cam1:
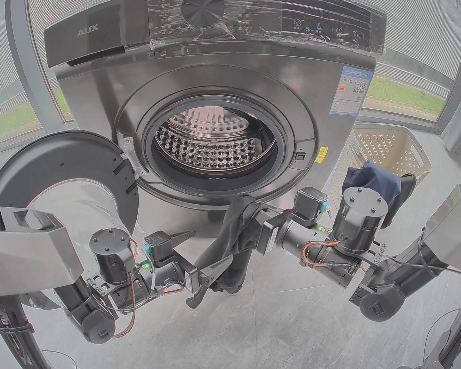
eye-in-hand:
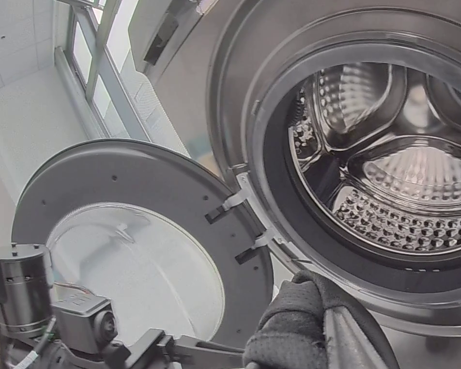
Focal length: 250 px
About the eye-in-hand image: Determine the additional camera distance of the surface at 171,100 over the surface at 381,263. Roughly 2.9 inches
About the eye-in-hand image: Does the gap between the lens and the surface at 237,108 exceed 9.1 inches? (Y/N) Y
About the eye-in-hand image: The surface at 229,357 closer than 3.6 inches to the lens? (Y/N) N
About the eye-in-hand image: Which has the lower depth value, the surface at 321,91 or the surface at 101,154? The surface at 101,154
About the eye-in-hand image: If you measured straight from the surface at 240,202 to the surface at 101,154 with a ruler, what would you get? Roughly 8.0 inches
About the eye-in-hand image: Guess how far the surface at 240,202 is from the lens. Roughly 14.5 inches
